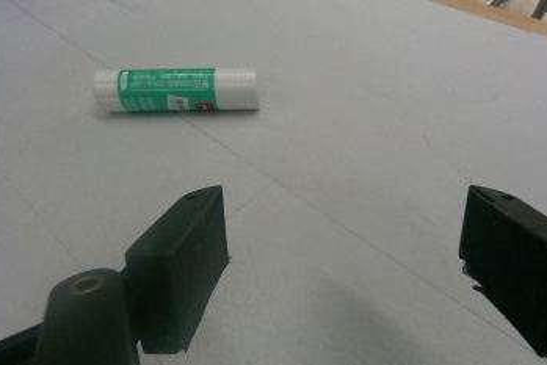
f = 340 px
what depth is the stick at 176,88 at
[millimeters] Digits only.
202
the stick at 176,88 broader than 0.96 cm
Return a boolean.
True
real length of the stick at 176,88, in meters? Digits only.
0.096
